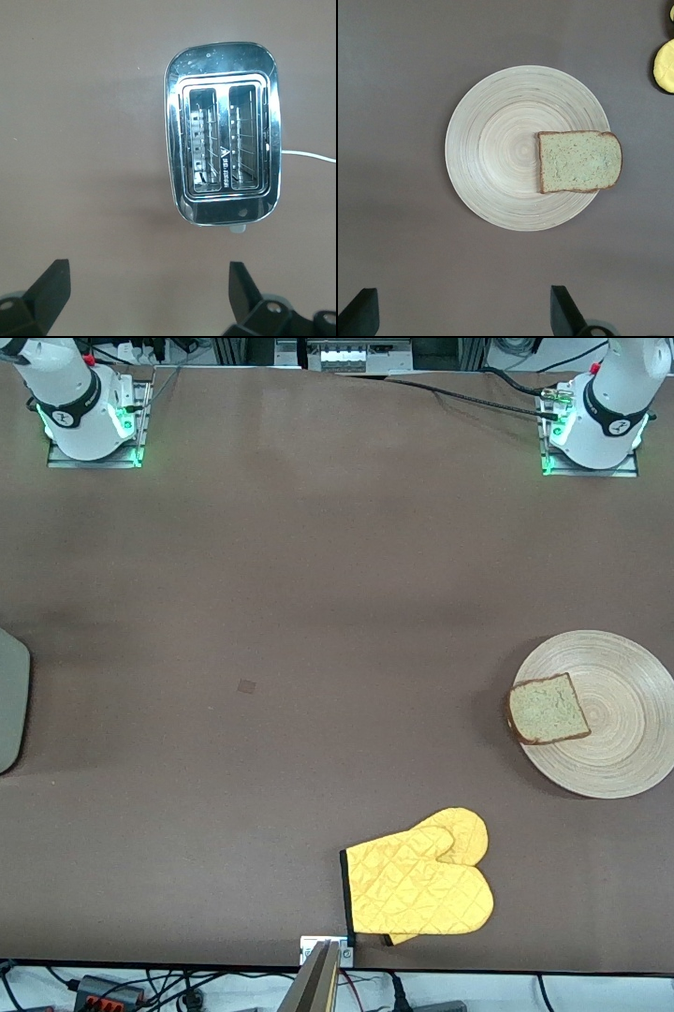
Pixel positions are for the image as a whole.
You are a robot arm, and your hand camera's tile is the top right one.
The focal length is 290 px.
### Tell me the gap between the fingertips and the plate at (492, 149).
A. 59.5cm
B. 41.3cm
B

